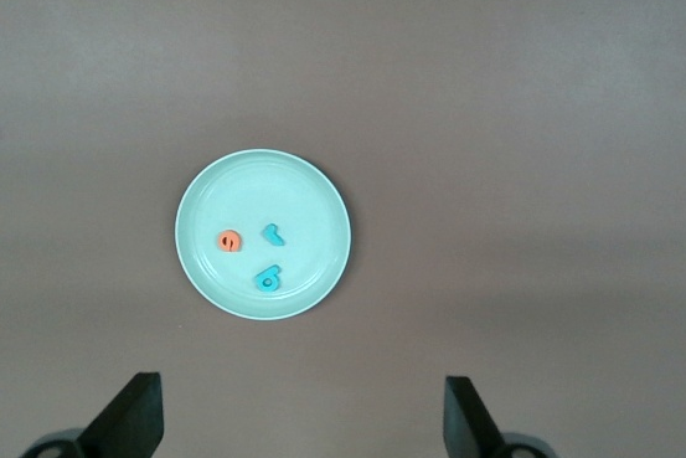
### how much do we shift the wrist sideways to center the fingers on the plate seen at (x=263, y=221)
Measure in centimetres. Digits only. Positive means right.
-7.4

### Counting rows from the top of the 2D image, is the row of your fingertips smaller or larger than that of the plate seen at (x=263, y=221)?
larger

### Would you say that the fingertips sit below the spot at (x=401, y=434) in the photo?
no

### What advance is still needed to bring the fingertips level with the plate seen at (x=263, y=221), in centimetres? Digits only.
40.1

